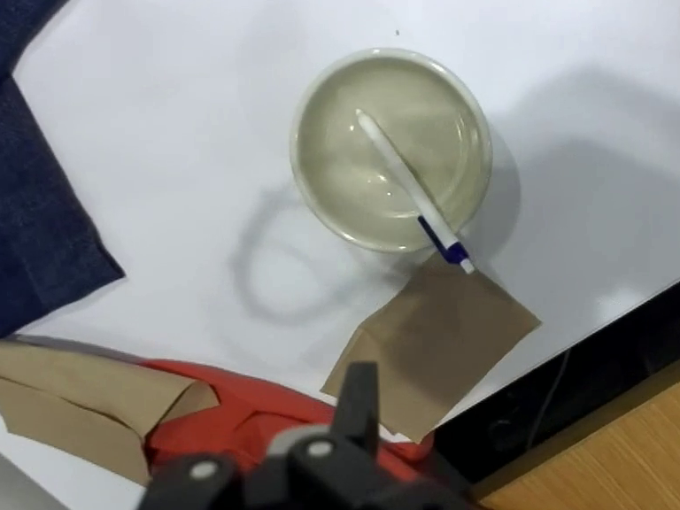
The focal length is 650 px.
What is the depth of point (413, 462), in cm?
62.6
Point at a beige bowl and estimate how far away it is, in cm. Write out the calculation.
Position in the image: (392, 82)
Opposite edges: (302, 193), (478, 105)
Size in pixels = sqrt((478 - 302)^2 + (193 - 105)^2) = 197 px
Physical size ≈ 13.1 cm
Distance from the camera = focal length * physical size / size in pixels = 650 * 13.1 / 197 = 43.2 cm
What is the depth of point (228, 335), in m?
0.574
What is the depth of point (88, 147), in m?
0.510
